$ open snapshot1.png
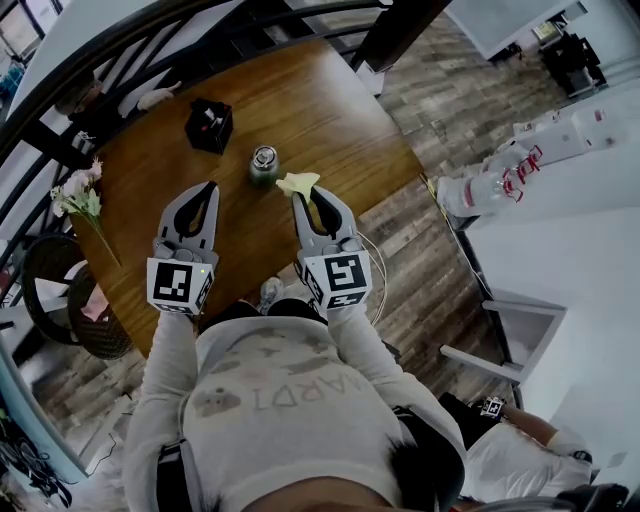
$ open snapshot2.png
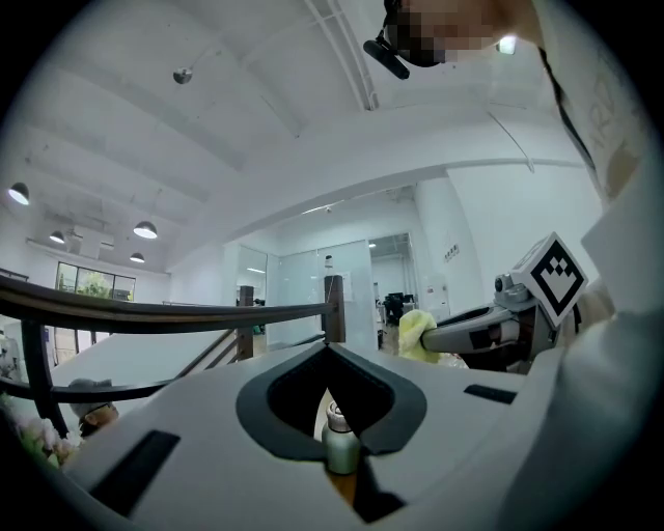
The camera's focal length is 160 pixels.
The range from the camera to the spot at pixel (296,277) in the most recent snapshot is 14 ft.
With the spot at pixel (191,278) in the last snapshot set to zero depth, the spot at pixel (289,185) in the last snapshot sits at -5 ft.
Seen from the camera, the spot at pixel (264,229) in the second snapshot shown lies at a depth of 13 ft.
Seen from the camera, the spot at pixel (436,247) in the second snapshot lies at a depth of 7 ft.
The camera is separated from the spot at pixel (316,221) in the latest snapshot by 13 ft.
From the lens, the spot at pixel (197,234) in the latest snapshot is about 10 ft away.
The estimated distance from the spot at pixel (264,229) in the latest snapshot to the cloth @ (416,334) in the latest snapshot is 14 ft.
